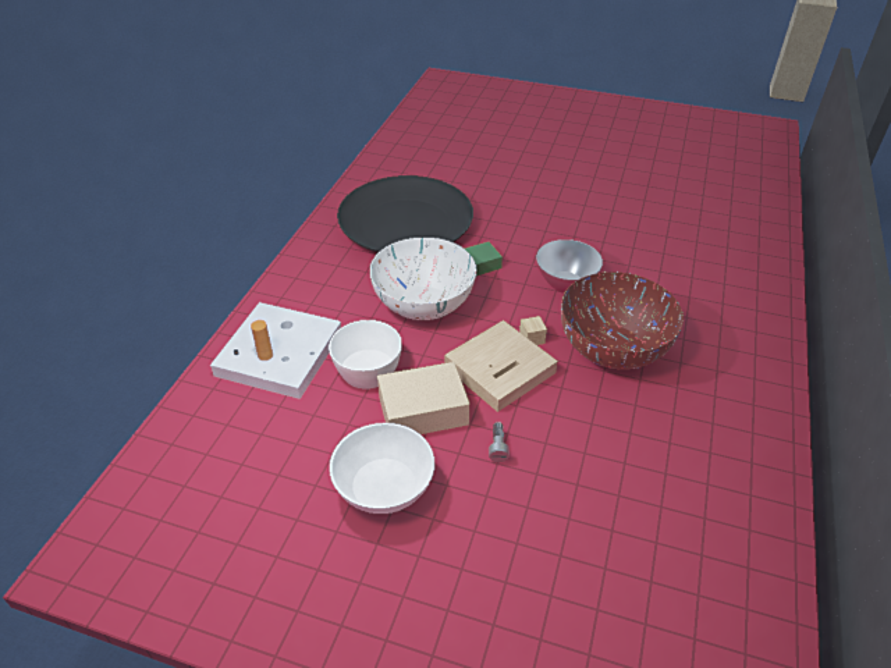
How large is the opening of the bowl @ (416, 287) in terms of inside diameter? around 7.0 inches
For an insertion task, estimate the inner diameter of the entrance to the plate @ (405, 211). around 10.4 inches
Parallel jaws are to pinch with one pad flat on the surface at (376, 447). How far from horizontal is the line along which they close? around 34°
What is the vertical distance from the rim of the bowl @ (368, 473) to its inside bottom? around 1.9 inches
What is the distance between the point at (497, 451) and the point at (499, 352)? around 7.8 inches
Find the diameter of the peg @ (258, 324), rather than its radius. around 1.0 inches
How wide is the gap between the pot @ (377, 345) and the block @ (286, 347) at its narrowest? around 0.9 inches
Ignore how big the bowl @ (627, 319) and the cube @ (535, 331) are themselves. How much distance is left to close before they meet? around 1.1 inches
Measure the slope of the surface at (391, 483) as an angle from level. around 0°
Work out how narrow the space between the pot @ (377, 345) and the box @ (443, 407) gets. around 0.3 inches
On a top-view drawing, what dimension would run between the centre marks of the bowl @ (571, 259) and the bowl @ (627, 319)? around 6.9 inches
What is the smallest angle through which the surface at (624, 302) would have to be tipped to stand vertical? around 35°
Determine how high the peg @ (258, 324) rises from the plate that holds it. around 2.6 inches
